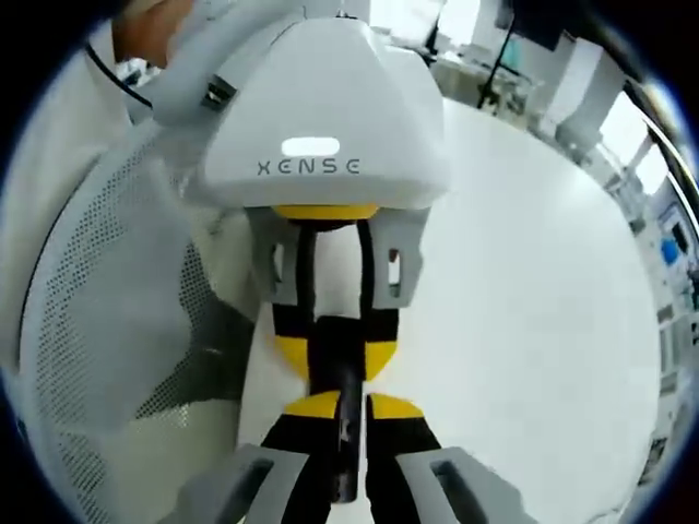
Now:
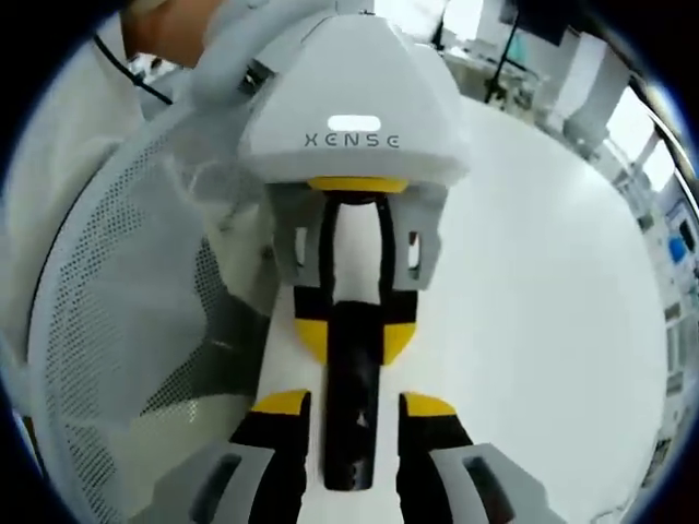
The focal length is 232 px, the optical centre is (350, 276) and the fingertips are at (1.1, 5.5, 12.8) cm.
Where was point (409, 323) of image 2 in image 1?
[389, 342]
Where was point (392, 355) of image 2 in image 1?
[374, 371]
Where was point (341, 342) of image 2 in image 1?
[322, 358]
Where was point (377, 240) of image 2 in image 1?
[358, 255]
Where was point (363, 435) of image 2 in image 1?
[343, 448]
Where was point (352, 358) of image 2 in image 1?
[334, 373]
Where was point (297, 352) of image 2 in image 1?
[279, 368]
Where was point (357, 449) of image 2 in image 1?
[341, 463]
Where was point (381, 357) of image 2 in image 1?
[364, 373]
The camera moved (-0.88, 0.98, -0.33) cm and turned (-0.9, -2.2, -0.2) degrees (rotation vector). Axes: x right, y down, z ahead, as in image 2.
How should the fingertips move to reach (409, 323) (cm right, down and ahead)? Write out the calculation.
Match in image 1: (389, 342)
Lens distortion: small
Without the rotation = (389, 342) rotated by (0.9, 2.2, 0.2) degrees = (398, 339)
Shift in y = 339 - 323 = 16 px
Pixels from centre = 339 - 276 = 63 px
Depth = (focal length × move down - pixels from centre × move ahead) / shift = (232 × 0.98 - 63 × (-0.33)) / 16 = (227.36 - (-20.79)) / 16 = 248.15 / 16 = 15.5 cm
Right of the camera ≈ 4.1 cm
Down from the camera ≈ 3.3 cm
Offset = (right, down, depth) - fingertips = (4.1, 3.3, 15.5) - (1.1, 5.5, 12.8) = (3.0, -2.2, 2.7) cm
Between the fingers? no
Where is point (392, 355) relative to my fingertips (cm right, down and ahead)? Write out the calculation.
Match in image 1: (374, 371)
Lens distortion: too large to triangulate
Estimated depth ≈ 15.9 cm
Right of the camera ≈ 3.1 cm
Down from the camera ≈ 5.7 cm
Offset = (right, down, depth) - fingertips = (3.1, 5.7, 15.9) - (1.1, 5.5, 12.8) = (2.0, 0.2, 3.1) cm
Between the fingers? no
